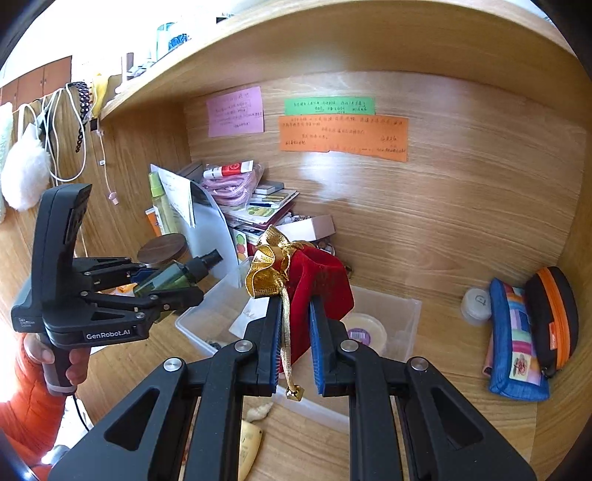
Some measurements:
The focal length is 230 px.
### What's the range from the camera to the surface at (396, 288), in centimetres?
It's roughly 35.8 cm from the lens.

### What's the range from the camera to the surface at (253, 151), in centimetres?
It's roughly 39.1 cm from the lens.

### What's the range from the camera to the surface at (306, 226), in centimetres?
It's roughly 32.9 cm from the lens.

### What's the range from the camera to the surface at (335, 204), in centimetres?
It's roughly 36.3 cm from the lens.

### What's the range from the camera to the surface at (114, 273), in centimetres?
It's roughly 17.0 cm from the lens.

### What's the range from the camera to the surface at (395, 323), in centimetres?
It's roughly 25.3 cm from the lens.

